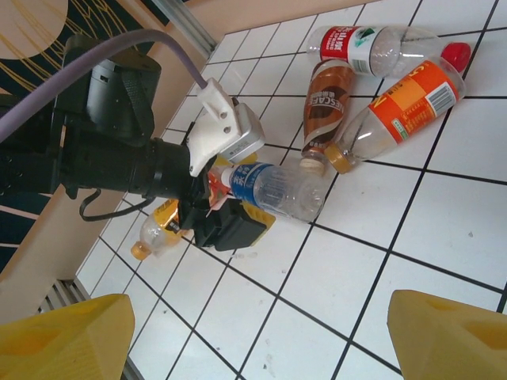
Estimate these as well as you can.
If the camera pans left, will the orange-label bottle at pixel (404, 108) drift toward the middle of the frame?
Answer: no
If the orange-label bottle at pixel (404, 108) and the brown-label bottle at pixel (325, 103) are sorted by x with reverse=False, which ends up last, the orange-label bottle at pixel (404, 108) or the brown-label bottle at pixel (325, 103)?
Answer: the orange-label bottle
